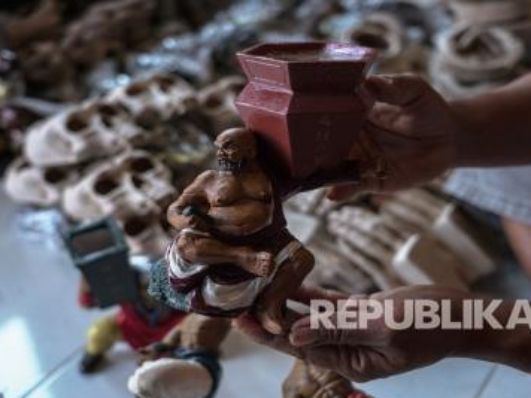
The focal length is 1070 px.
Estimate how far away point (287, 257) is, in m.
0.837
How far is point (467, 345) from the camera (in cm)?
87.4
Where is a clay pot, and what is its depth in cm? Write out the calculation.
Pixel: (305, 102)
Edge pixels: (300, 178), (308, 42)
Size in the image = √((308 - 300)² + (178 - 42)²) = 136 px
True size ≈ 10.5 cm
Depth = focal length × true size / size in the image = 1070 × 10.5 / 136 = 82.6 cm
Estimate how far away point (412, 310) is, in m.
0.866
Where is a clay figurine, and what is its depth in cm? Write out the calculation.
Pixel: (261, 179)
Edge pixels: (202, 310), (336, 45)
Size in the image = √((336 - 202)² + (310 - 45)²) = 297 px
True size ≈ 23.0 cm
Depth = focal length × true size / size in the image = 1070 × 23.0 / 297 = 82.9 cm
